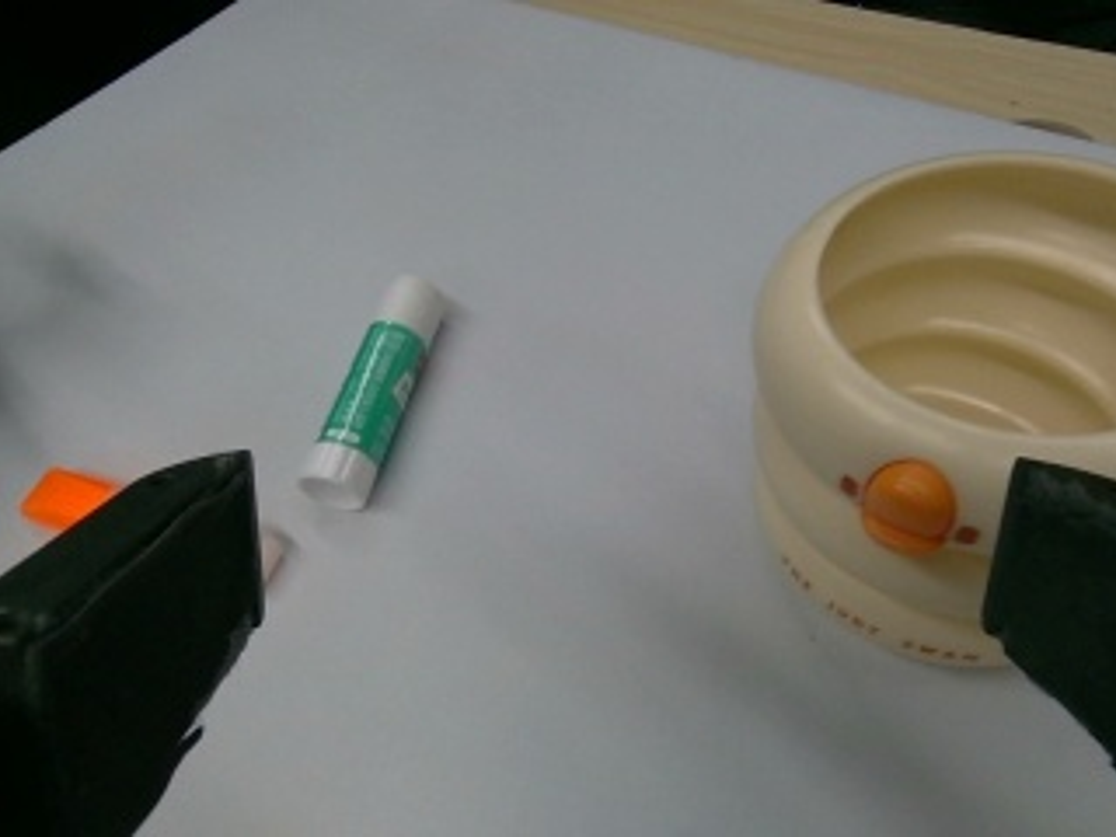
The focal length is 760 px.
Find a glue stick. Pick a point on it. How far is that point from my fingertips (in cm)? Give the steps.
Where the fingertips would meet: pixel (602, 462), depth ≈ 11.2 cm
Glue stick: pixel (374, 388), depth ≈ 28.0 cm
Forward = object depth - fingertip depth = 28.0 - 11.2 = 16.8 cm
Right of the fingertips ≈ -7.1 cm
Down from the fingertips ≈ -1.7 cm
Distance = √(forward² + right² + down²) = √(16.8² + (-7.1)² + (-1.7)²) = 18.3 cm
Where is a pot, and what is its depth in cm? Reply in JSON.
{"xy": [1009, 381], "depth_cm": 20.0}
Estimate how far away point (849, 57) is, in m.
0.41
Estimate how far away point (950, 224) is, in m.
0.19
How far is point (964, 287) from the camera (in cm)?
19.6
